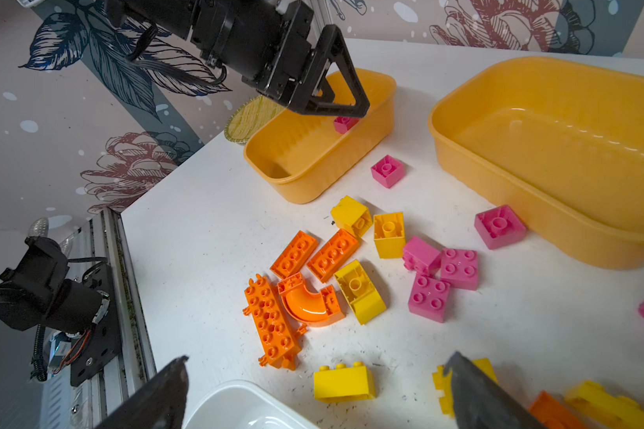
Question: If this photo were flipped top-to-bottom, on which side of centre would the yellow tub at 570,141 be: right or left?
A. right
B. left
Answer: A. right

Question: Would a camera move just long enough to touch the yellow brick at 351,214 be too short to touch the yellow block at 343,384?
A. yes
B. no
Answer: B. no

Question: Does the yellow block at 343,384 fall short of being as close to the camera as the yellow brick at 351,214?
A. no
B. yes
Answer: A. no

